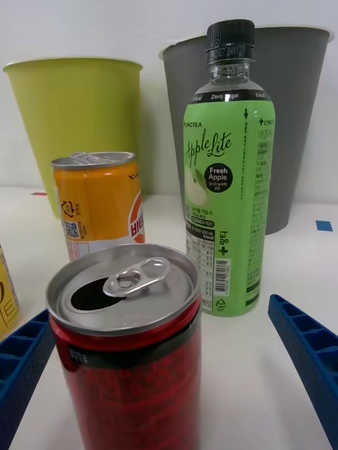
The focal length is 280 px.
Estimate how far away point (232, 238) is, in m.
0.20
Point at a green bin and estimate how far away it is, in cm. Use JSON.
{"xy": [78, 126], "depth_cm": 38.2}
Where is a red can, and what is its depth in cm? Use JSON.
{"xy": [127, 344], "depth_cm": 7.5}
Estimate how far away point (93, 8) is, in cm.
46.3
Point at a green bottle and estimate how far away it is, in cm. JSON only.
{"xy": [226, 183], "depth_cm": 18.2}
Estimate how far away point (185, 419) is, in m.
0.10
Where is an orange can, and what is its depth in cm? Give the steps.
Pixel: (98, 204)
Opposite edges: (59, 209), (141, 195)
Span in the image = √((141 - 59)² + (209 - 195)²) = 83 px
Actual span ≈ 5.0 cm
Depth = focal length × actual span / span in the image = 280 × 5.0 / 83 = 16.9 cm
